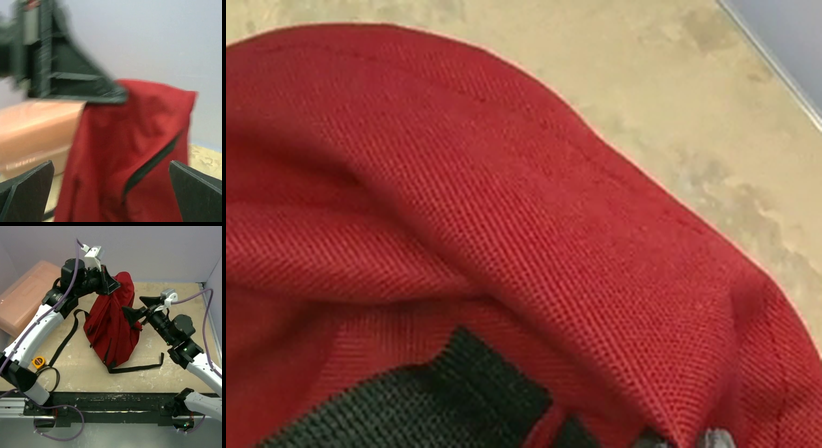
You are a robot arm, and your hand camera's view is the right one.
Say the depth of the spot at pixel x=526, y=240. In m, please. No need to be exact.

0.16 m

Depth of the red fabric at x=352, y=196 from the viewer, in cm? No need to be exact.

19 cm

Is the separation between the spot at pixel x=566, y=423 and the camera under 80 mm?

no

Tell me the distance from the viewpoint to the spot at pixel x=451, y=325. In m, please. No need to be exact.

0.18 m

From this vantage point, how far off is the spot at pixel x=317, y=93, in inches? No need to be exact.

8 in

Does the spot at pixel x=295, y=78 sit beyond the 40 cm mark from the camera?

no

